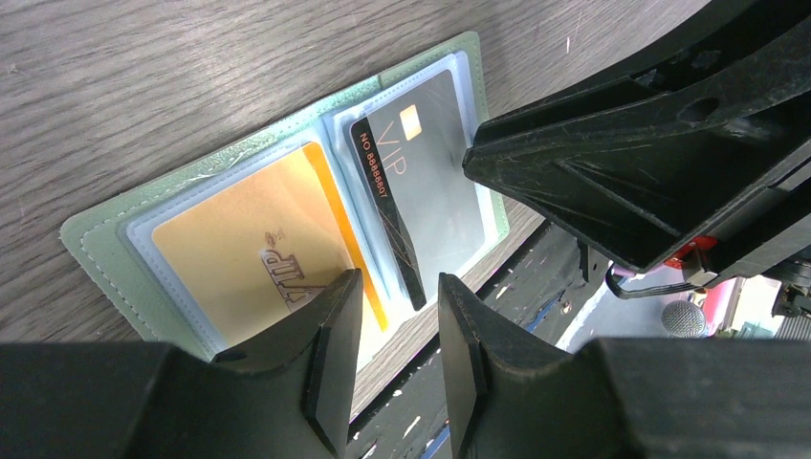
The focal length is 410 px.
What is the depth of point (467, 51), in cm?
17.7
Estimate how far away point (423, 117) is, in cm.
16.2
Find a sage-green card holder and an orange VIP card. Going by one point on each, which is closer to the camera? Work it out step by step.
Sage-green card holder: at (94, 238), depth ≈ 10.2 cm
Orange VIP card: at (257, 246), depth ≈ 13.0 cm
Compare the depths: 10.2 < 13.0
Answer: sage-green card holder
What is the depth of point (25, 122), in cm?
8.8
